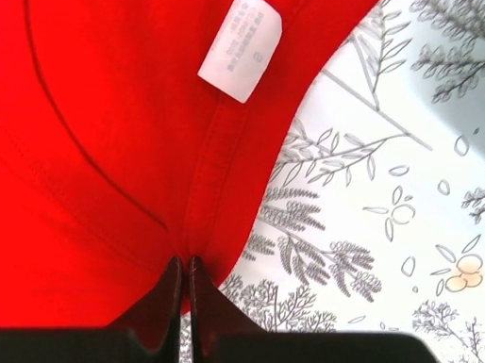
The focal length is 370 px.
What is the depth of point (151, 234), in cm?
14.5
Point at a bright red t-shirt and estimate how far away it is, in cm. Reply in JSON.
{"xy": [64, 155], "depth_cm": 13.5}
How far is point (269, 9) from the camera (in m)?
0.105
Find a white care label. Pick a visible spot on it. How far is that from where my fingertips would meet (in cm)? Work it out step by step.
Where the fingertips would meet: at (186, 264), depth ≈ 14.9 cm
White care label: at (234, 65), depth ≈ 11.2 cm
Ahead = object depth − fingertip depth = 11.2 − 14.9 = -3.7 cm
Right of the fingertips ≈ 1.5 cm
Down from the fingertips ≈ -6.5 cm
Distance = √(ahead² + right² + down²) = √((-3.7)² + 1.5² + (-6.5)²) = 7.6 cm
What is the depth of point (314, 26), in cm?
11.1
